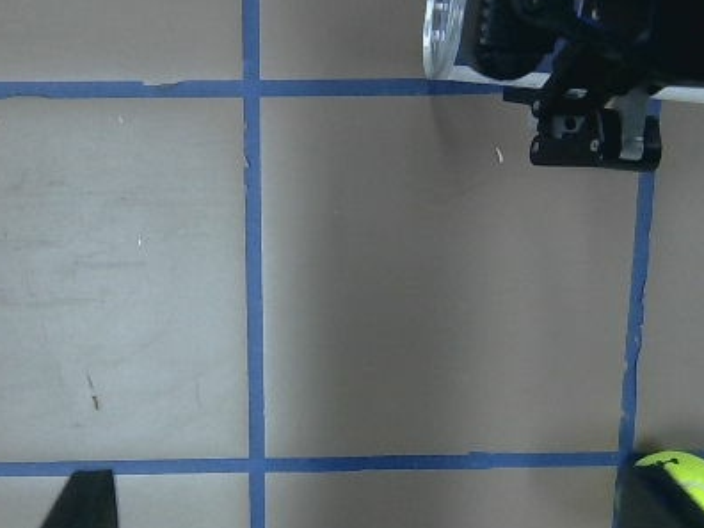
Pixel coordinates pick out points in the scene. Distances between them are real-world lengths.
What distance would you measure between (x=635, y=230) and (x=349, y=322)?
0.19 meters

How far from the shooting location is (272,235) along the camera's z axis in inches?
19.93

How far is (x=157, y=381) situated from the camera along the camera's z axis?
20.08 inches

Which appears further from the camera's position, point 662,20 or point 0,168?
point 0,168

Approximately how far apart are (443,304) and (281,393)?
0.381 feet

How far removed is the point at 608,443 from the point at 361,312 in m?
0.18

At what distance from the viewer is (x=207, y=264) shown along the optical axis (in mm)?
505

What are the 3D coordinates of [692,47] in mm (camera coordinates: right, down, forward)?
(96, -61, 243)

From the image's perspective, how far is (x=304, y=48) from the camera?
497 mm

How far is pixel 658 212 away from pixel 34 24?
0.40 meters

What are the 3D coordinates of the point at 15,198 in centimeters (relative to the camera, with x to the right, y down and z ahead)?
(-20.5, -4.0, 49.1)

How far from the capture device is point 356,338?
51.7 cm

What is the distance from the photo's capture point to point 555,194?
519 mm

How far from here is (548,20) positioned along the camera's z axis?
250mm

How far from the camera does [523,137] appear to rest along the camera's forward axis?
1.685 ft

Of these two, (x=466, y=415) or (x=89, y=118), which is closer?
(x=89, y=118)

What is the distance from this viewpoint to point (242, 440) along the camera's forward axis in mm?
519

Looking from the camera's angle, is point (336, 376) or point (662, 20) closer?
point (662, 20)

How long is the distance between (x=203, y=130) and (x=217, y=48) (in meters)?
0.05

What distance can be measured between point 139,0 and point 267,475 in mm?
302

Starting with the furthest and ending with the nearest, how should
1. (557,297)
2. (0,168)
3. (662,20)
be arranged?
(557,297) → (0,168) → (662,20)

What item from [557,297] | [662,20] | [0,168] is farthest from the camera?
[557,297]

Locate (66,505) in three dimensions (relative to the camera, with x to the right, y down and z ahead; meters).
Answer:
(-0.044, 0.038, 0.125)
